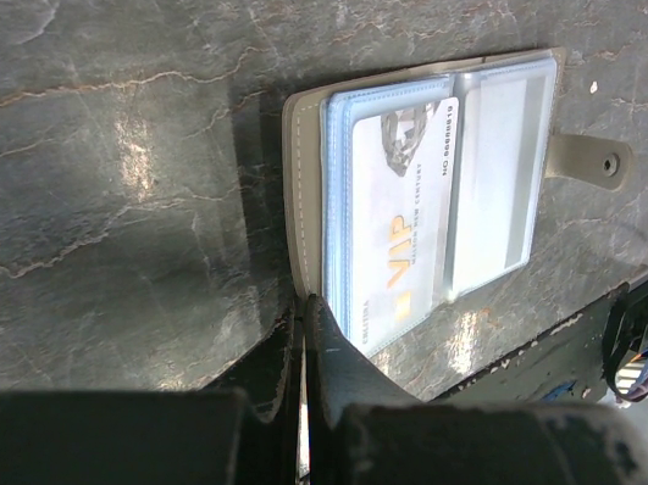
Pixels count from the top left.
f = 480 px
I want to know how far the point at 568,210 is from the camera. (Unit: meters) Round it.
Roughly 0.28 m.

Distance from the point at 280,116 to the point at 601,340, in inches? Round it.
Roughly 14 in.

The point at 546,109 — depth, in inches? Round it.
Roughly 8 in.

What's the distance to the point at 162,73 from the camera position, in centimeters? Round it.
Roughly 12 cm.

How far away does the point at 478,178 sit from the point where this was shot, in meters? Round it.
Roughly 0.19 m.

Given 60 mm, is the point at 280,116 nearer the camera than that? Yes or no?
No.

